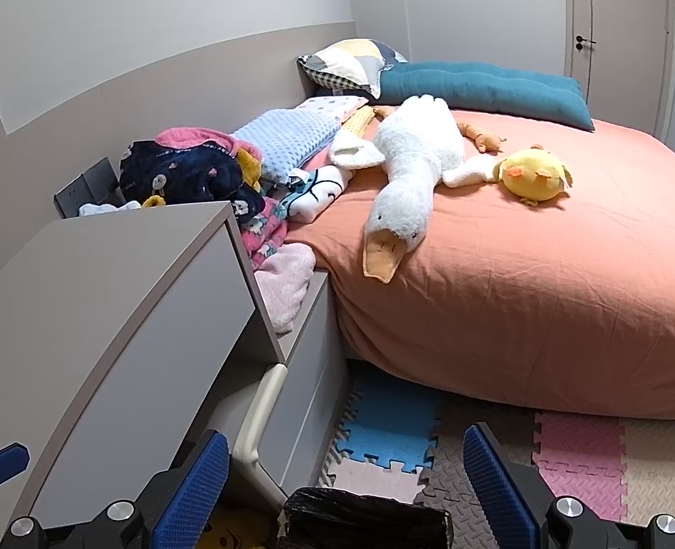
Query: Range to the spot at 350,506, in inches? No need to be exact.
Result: 25in
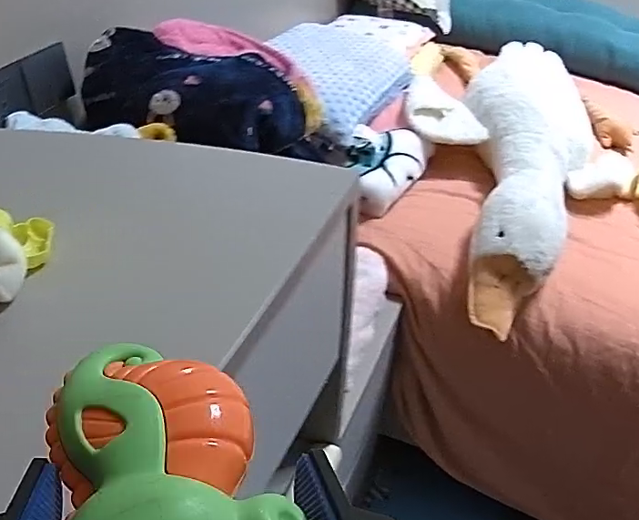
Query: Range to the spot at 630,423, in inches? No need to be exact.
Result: 28in
